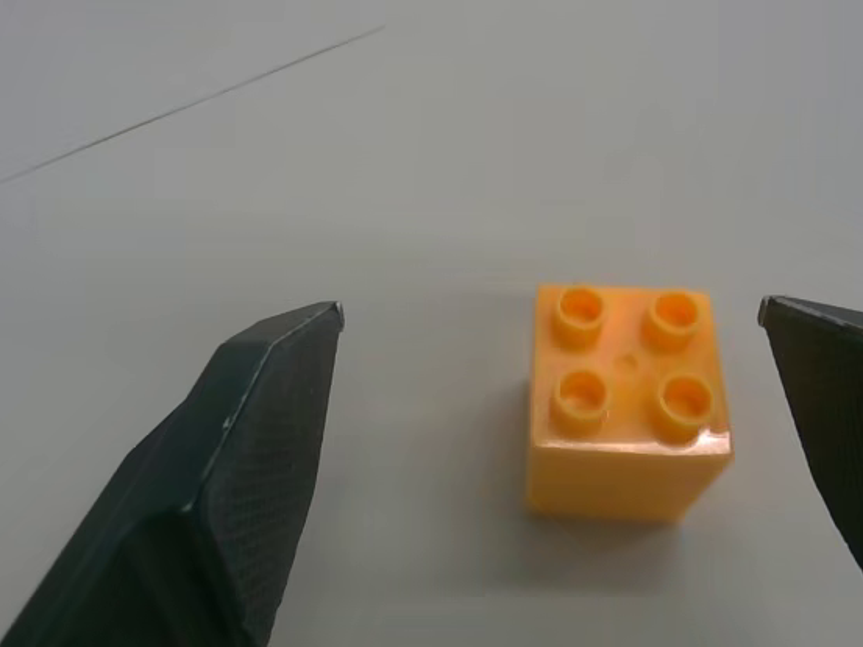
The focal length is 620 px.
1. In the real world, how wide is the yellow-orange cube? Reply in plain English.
I'd say 31 mm.
